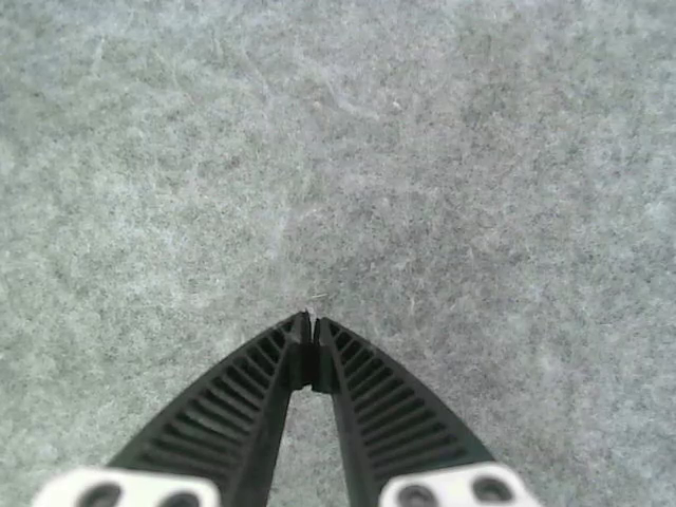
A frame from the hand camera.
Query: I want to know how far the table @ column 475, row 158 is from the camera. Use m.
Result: 0.171 m
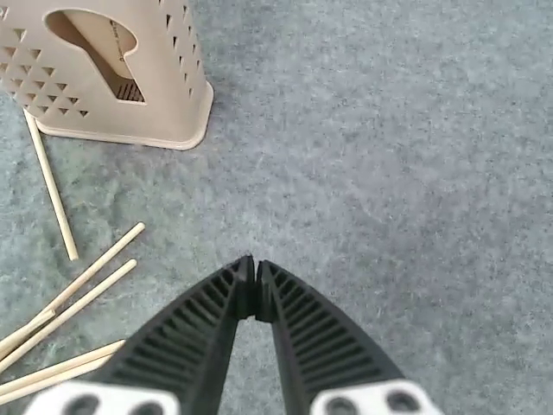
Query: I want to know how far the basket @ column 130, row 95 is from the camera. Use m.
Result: 0.271 m
